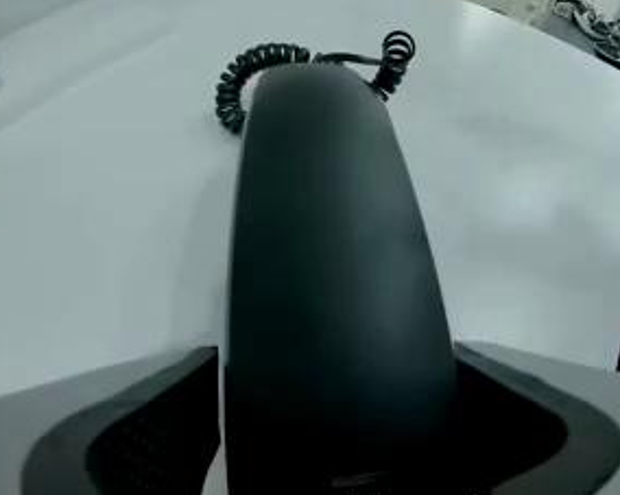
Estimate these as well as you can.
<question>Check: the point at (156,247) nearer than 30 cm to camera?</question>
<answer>Yep</answer>
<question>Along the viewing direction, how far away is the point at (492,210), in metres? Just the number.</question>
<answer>0.155</answer>
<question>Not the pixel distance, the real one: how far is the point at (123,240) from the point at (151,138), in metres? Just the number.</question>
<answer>0.070</answer>
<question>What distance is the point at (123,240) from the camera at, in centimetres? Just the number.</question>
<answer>14.5</answer>
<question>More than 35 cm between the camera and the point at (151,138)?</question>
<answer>Nope</answer>
